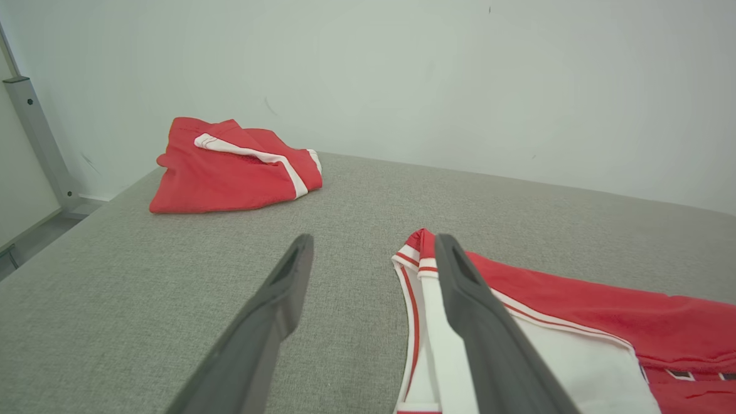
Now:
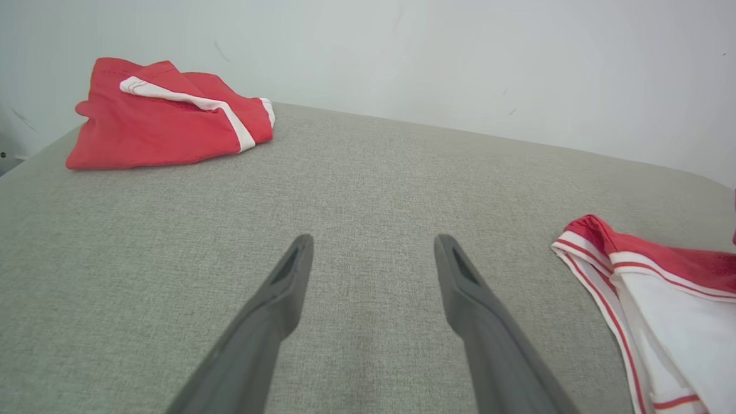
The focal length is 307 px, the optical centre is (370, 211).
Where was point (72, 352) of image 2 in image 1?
[166, 372]
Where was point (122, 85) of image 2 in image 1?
[196, 141]
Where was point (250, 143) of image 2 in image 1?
[304, 191]
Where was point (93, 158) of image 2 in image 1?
[173, 204]
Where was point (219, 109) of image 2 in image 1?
[278, 162]
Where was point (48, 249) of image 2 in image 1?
[139, 283]
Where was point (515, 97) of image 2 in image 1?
[537, 142]
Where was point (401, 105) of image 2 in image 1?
[429, 150]
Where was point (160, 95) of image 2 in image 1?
[228, 149]
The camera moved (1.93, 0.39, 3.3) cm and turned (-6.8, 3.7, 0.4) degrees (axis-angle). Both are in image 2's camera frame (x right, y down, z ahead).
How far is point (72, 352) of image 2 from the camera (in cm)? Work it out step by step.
Same point in image 1: (166, 372)
Lens distortion: too large to triangulate
Depth: about 15.2 cm
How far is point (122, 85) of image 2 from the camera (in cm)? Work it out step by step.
Same point in image 1: (196, 141)
Lens distortion: too large to triangulate
Depth: about 29.1 cm
